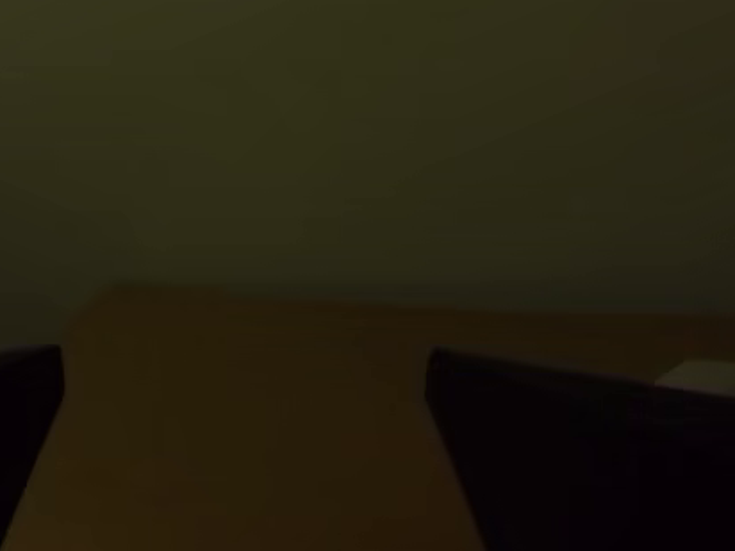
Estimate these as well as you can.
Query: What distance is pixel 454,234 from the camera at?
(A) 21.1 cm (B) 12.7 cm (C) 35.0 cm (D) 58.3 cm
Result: D
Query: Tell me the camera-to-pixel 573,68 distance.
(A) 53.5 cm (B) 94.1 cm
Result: A
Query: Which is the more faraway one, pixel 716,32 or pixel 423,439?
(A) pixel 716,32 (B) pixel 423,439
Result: A
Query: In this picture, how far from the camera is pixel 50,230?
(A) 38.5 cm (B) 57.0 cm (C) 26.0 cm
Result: B
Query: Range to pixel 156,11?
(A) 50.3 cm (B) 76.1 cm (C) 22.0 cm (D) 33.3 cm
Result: A
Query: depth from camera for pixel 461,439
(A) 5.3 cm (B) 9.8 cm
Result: B
